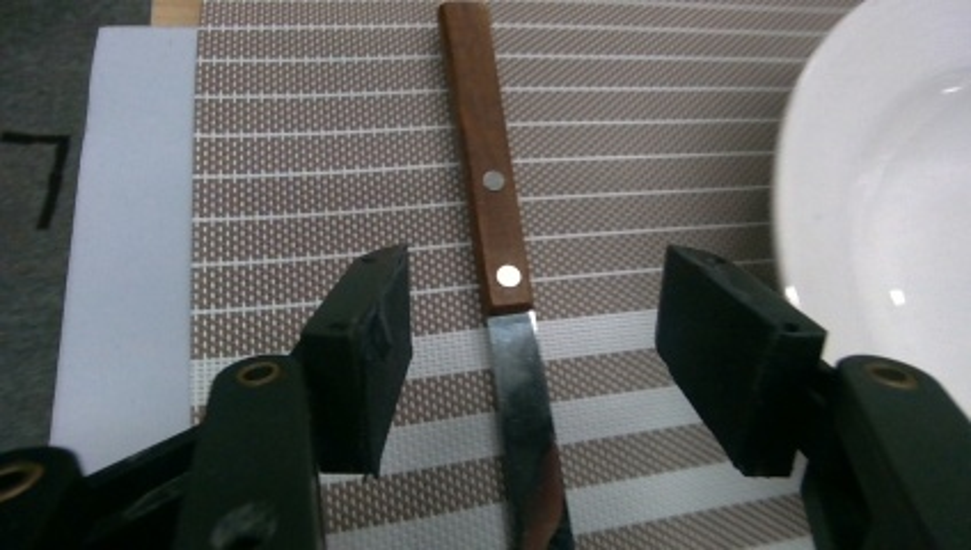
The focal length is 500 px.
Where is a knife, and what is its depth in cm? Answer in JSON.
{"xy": [530, 459], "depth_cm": 12.7}
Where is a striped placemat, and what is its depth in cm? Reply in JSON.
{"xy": [649, 83], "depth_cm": 17.0}
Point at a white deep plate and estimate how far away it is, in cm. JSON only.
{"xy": [871, 200], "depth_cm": 15.6}
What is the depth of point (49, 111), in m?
0.794
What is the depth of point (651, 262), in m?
0.152
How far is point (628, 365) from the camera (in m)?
0.142
